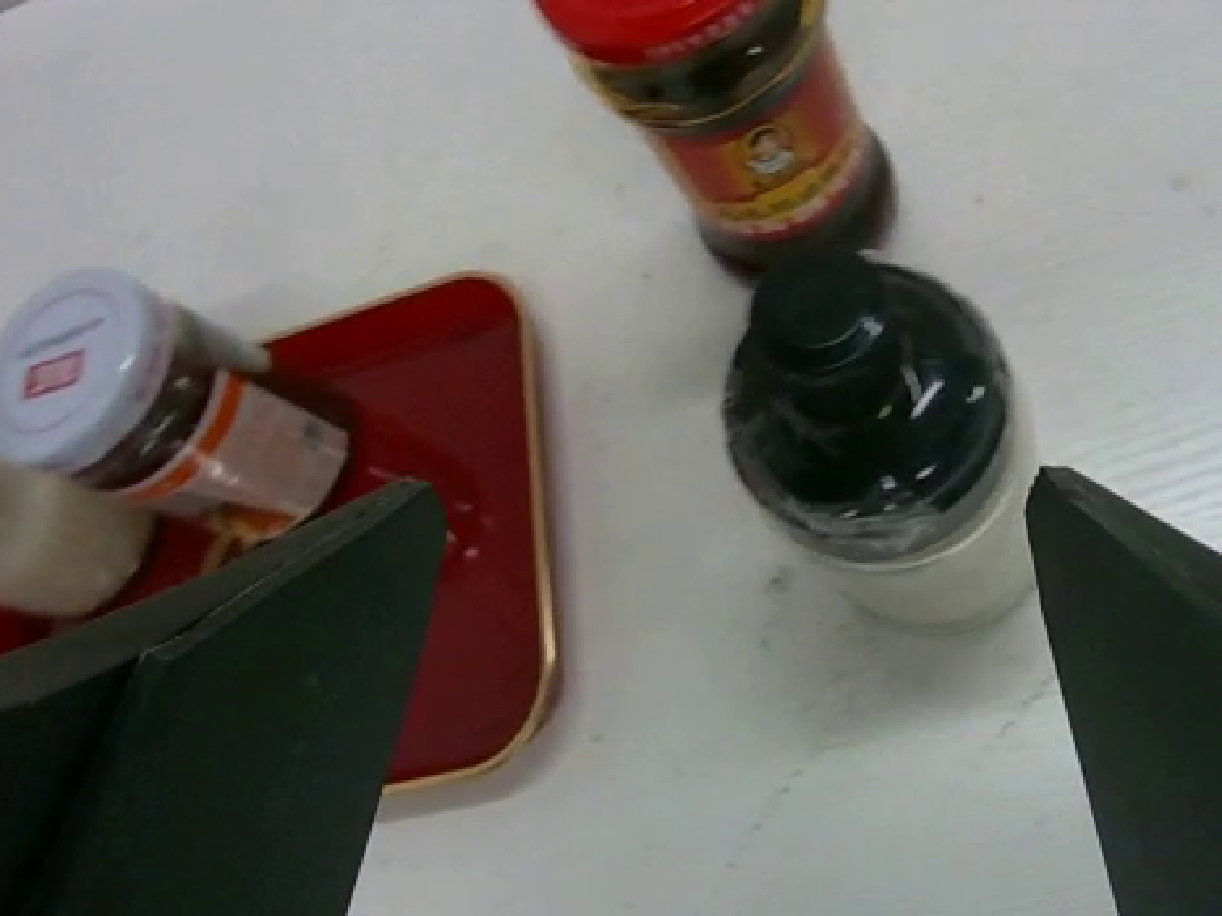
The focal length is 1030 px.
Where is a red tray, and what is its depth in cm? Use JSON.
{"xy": [433, 362], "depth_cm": 37.7}
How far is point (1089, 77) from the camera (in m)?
0.342
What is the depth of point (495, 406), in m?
0.361
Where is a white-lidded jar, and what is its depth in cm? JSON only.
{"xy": [113, 388], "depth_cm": 28.5}
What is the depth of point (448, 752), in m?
0.314
